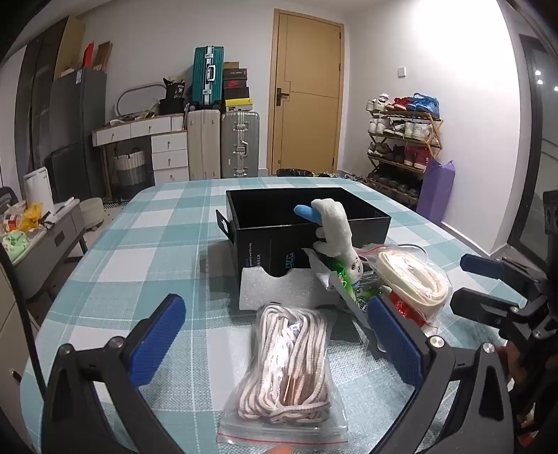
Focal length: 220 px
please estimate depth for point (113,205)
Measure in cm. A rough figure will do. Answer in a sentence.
The estimated depth of point (113,205) from the camera is 158 cm.
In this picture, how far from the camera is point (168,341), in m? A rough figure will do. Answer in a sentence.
The camera is separated from point (168,341) by 0.08 m.
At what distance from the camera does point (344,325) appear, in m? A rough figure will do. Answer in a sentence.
In this image, the depth of point (344,325) is roughly 0.18 m.
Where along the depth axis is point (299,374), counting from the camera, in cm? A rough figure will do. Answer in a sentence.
Looking through the camera, point (299,374) is about 11 cm away.
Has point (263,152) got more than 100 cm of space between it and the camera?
Yep
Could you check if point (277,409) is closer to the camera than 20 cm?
Yep
